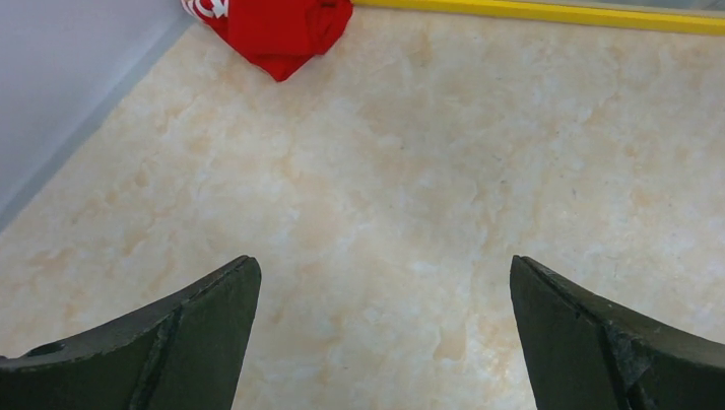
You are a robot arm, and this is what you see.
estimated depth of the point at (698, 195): 40 cm
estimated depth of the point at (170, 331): 9 cm
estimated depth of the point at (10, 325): 47 cm
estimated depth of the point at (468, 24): 49 cm
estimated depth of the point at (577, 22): 47 cm
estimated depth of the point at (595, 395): 9 cm
